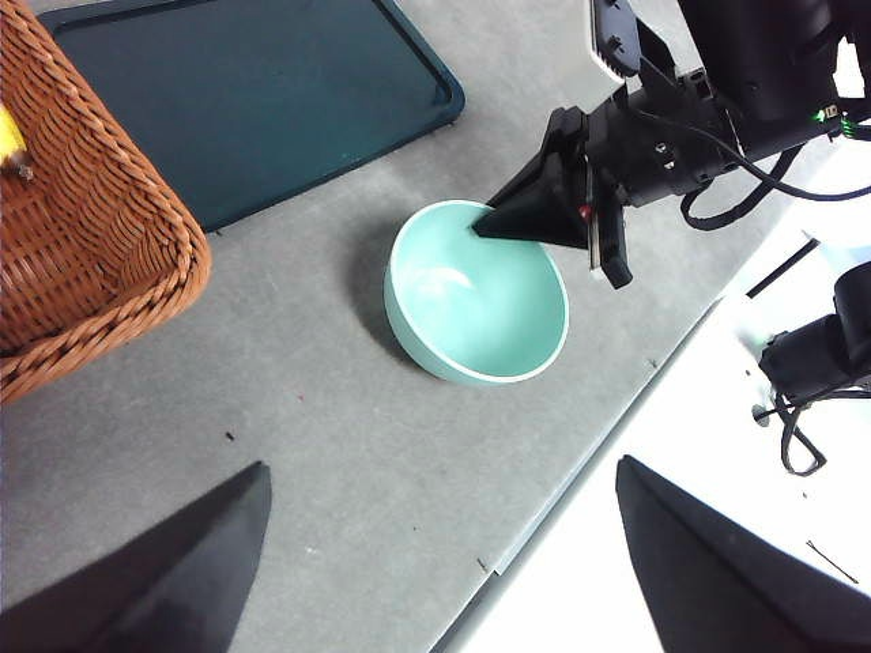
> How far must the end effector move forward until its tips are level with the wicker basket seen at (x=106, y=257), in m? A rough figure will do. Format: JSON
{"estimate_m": 0.20}
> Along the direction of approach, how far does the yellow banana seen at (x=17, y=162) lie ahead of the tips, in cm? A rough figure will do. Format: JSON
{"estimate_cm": 19}
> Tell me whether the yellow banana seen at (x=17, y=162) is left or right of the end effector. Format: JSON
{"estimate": "left"}
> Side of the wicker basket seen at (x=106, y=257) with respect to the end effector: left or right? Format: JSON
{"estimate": "left"}
